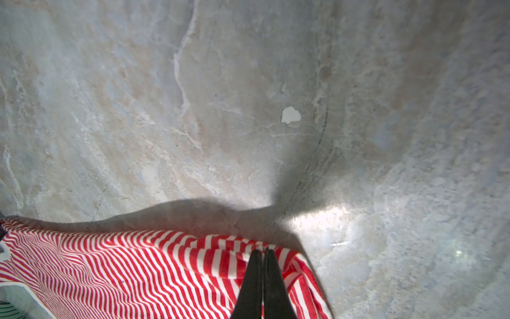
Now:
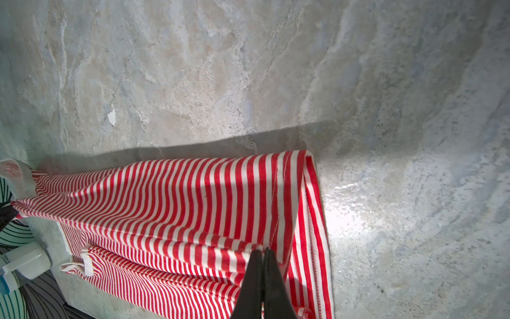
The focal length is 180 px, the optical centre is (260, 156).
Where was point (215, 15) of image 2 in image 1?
[198, 191]
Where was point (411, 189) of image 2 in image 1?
out of view
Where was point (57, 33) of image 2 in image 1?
[0, 161]
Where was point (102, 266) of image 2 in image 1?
out of view
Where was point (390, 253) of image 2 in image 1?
out of view
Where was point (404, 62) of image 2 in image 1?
[416, 275]
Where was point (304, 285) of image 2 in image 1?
out of view
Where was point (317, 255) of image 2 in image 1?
out of view
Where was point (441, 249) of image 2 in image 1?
out of view
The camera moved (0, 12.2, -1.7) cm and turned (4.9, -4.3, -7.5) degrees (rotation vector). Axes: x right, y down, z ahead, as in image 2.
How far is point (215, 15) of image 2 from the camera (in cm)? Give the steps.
Same point in image 1: (198, 191)
Lens distortion: small, but non-square pixels can throw off triangulation
Depth ≈ 13.1 cm
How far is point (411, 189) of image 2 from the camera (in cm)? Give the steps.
Same point in image 1: out of view, so can't triangulate
Depth ≈ 11.0 cm
